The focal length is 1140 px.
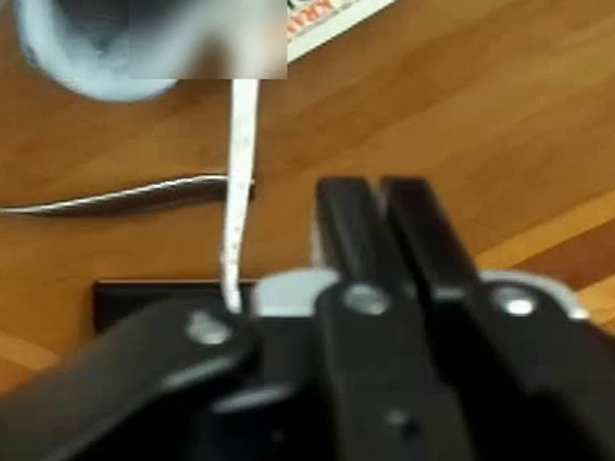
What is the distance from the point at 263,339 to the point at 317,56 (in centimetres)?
40.9

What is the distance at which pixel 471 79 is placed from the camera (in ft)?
1.794

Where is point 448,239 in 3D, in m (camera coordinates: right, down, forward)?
(0.017, 0.001, 0.149)

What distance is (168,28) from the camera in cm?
33.8

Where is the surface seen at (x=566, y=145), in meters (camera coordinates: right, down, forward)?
(0.125, -0.043, 0.578)

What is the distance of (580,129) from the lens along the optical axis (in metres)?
0.574

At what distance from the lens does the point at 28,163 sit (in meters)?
0.542

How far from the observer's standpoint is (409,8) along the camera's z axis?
0.517 meters

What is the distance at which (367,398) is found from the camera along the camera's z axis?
10.5 centimetres

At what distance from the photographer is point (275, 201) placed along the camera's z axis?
57.8 centimetres

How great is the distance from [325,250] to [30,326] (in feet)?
1.586

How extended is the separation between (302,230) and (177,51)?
25.8 centimetres

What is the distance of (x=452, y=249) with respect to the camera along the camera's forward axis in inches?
5.78

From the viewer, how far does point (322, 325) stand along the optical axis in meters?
0.125

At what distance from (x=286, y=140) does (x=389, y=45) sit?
0.225 ft

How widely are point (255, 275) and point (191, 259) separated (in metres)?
0.036

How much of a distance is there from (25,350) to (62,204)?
0.340ft

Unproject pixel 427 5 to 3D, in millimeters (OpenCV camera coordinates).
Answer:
(53, -102, 517)
